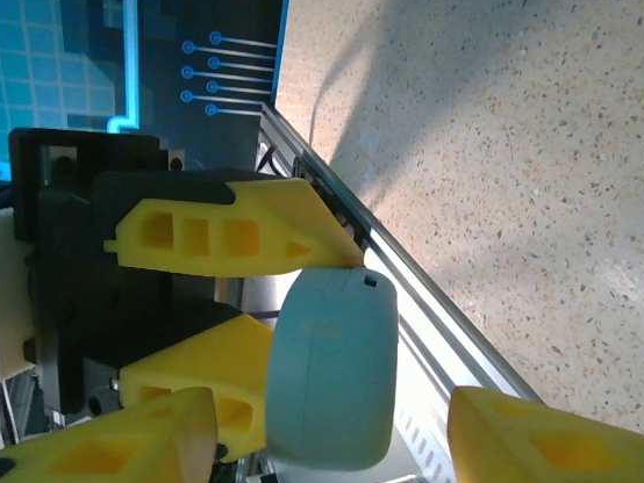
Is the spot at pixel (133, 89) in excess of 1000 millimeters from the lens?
nope

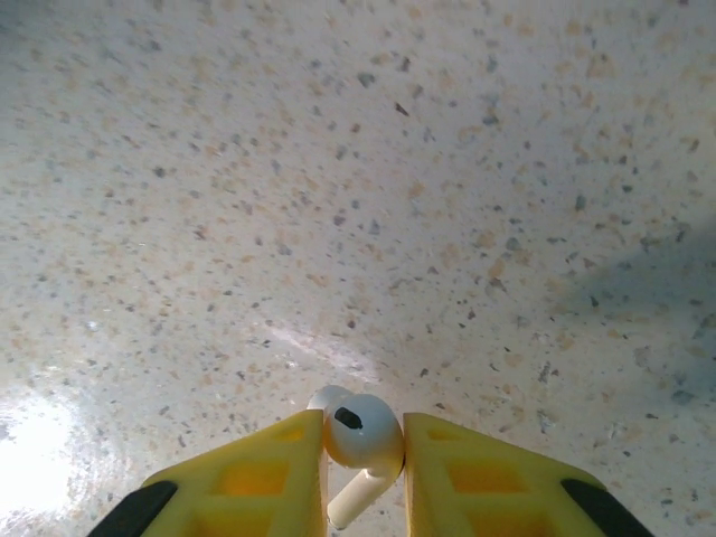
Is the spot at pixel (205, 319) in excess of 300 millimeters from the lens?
nope

